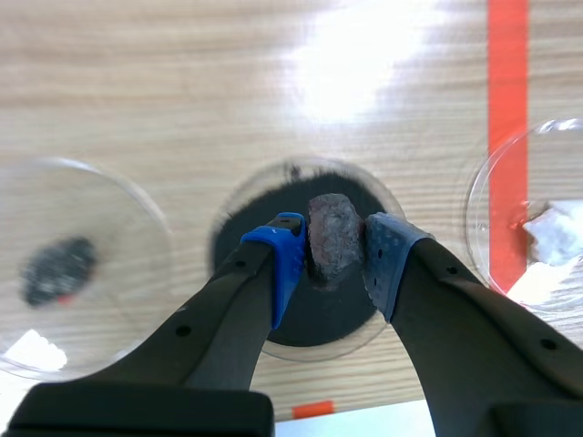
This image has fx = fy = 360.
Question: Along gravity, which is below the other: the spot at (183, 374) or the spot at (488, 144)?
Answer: spot at (488, 144)

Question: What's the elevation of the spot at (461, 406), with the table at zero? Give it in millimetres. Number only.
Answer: 93

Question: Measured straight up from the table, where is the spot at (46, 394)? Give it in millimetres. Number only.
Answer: 121

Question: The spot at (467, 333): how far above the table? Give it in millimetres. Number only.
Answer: 95

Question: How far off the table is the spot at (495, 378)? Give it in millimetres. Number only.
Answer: 105

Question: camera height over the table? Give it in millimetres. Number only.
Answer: 177

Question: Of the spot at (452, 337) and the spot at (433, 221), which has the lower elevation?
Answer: spot at (433, 221)

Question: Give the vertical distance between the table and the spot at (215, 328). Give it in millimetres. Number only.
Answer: 96

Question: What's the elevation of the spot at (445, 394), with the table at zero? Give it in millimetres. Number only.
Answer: 84

